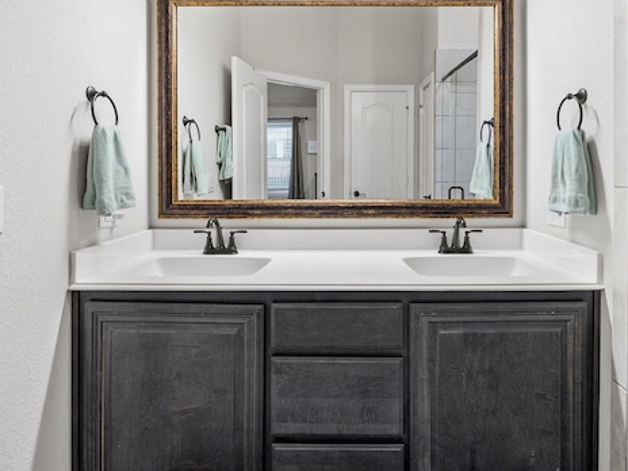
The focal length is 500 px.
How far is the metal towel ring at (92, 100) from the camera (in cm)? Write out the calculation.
Edges: (87, 86), (99, 124)
True size ≈ 13.0 cm
Size in the image = √((99 − 87)² + (124 − 86)²) = 40 px
Depth = focal length × true size ÷ size in the image = 500 × 13.0 ÷ 40 = 162.5 cm
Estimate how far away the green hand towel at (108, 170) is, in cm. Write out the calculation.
Edges: (109, 126), (108, 215)
True size ≈ 28.5 cm
Size in the image = √((109 − 108)² + (215 − 126)²) = 89 px
Depth = focal length × true size ÷ size in the image = 500 × 28.5 ÷ 89 = 160.1 cm
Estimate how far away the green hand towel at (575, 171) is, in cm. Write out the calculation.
Edges: (572, 128), (572, 214)
True size ≈ 27.0 cm
Size in the image = 214 − 128 = 86 px
Depth = focal length × true size ÷ size in the image = 500 × 27.0 ÷ 86 = 157.0 cm
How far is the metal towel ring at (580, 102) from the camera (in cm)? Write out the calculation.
Edges: (585, 89), (558, 130)
True size ≈ 16.0 cm
Size in the image = √((585 − 558)² + (130 − 89)²) = 49 px
Depth = focal length × true size ÷ size in the image = 500 × 16.0 ÷ 49 = 163.3 cm
